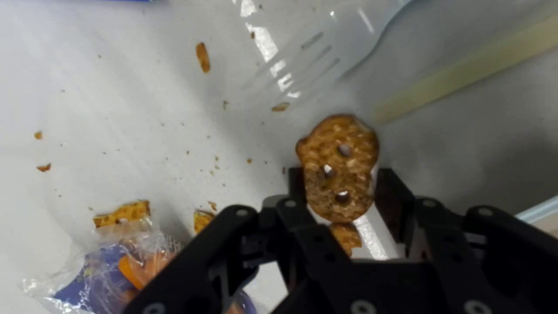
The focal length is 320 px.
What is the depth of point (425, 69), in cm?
14.6
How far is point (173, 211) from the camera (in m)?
0.189
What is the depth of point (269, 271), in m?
0.199
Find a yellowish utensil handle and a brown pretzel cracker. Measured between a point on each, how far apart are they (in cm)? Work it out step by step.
Yellowish utensil handle: at (466, 72), depth ≈ 14.3 cm
Brown pretzel cracker: at (342, 163), depth ≈ 15.8 cm
Gap across the image ≈ 6.6 cm
Depth gap = 15.8 − 14.3 = 1.5 cm
Straight-line distance = √(gap across the image² + depth gap²) = √(6.6² + 1.5²) = 6.8 cm
